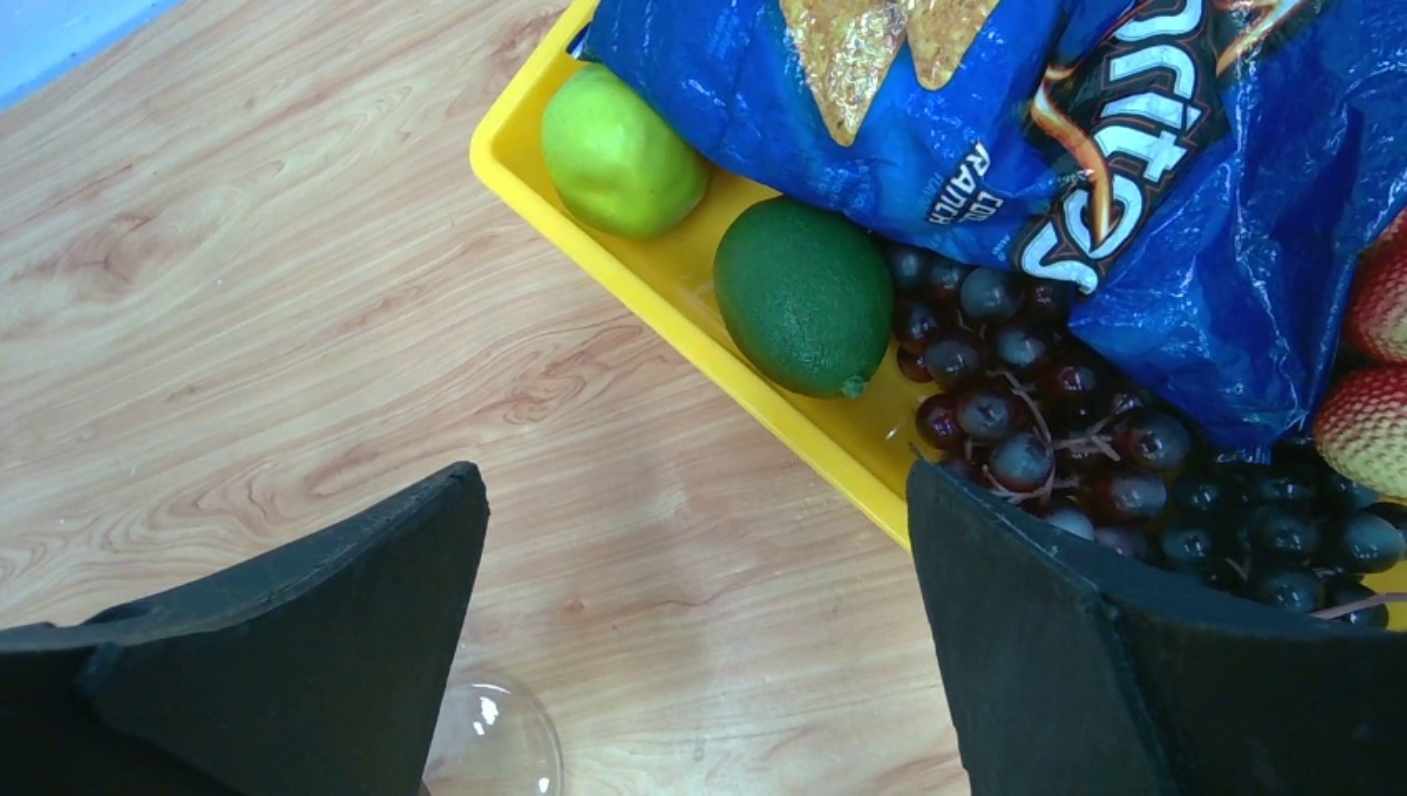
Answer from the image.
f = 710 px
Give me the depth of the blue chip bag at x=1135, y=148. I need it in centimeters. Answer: Somewhere near 19.0 centimeters.
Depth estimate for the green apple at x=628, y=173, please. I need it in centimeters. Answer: About 28.0 centimeters from the camera.
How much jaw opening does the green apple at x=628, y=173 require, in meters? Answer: Looks like 0.070 meters.
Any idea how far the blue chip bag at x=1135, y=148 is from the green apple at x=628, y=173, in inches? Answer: I'd say 6.8 inches.
